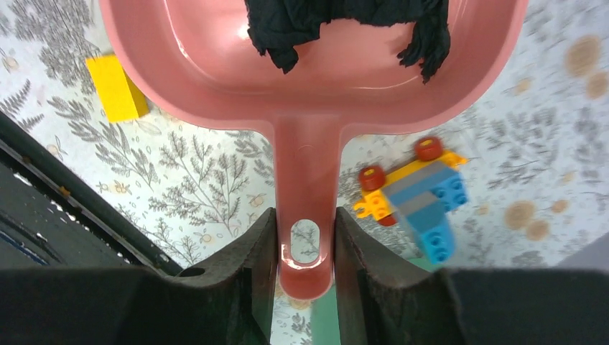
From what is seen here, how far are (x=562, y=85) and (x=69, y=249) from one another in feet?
1.762

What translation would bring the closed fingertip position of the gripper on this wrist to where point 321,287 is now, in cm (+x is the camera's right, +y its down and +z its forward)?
(0.7, 3.1, -1.1)

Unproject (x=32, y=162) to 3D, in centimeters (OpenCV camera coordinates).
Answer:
(-25.2, -1.3, 28.2)

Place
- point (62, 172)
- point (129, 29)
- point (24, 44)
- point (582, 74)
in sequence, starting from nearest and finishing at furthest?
point (129, 29)
point (24, 44)
point (62, 172)
point (582, 74)

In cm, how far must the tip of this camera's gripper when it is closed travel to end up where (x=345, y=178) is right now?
18.2

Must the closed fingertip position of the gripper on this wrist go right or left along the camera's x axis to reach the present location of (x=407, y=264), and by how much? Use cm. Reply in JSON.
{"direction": "right", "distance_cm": 2.7}

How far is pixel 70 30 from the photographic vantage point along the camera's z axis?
0.809 feet

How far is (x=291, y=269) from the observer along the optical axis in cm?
13.7

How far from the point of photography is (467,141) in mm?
331

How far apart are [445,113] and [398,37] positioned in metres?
0.041

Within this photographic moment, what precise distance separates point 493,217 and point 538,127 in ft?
0.369

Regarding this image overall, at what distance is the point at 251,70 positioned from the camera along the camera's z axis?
0.436 feet

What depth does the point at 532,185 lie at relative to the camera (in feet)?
1.193

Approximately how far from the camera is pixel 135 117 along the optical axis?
0.253m

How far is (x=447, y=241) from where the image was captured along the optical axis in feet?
0.756

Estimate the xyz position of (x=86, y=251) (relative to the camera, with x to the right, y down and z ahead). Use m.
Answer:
(-0.225, 0.076, 0.313)

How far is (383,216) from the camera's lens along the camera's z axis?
313mm

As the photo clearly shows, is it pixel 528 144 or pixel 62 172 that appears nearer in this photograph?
pixel 62 172

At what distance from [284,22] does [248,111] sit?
0.036 m

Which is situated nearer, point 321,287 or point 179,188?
point 321,287

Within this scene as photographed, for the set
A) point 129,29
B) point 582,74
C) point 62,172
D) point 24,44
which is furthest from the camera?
point 582,74

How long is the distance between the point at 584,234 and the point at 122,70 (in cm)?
55.6

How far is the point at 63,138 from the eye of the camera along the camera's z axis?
274 millimetres

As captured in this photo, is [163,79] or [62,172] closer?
[163,79]

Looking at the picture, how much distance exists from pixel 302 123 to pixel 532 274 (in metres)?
0.090

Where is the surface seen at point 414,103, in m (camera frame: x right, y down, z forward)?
(0.043, -0.029, 0.124)

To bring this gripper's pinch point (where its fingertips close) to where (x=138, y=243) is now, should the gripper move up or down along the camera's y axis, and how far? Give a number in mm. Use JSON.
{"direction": "down", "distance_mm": 53}
